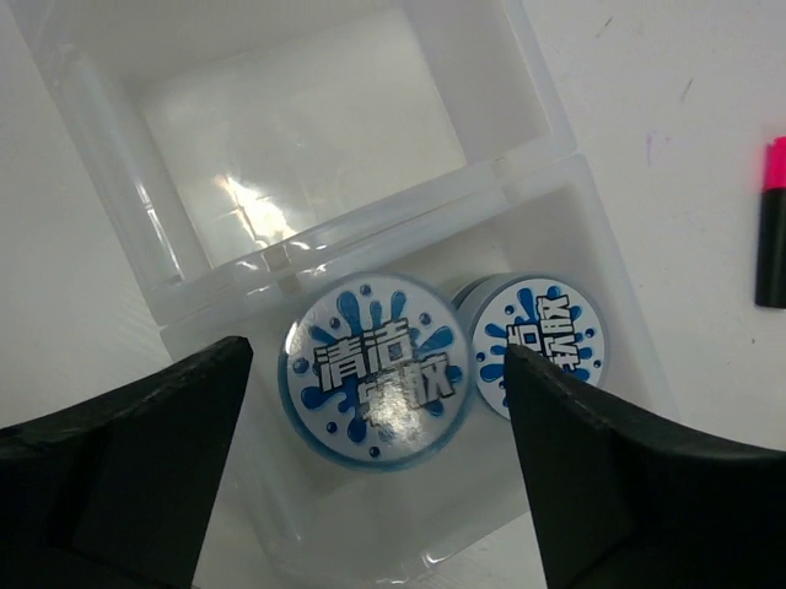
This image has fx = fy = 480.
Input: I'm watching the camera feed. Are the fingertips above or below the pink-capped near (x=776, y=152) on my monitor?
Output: below
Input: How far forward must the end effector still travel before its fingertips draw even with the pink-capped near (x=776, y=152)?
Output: around 17.7 cm
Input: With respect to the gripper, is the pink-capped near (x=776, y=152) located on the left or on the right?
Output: right
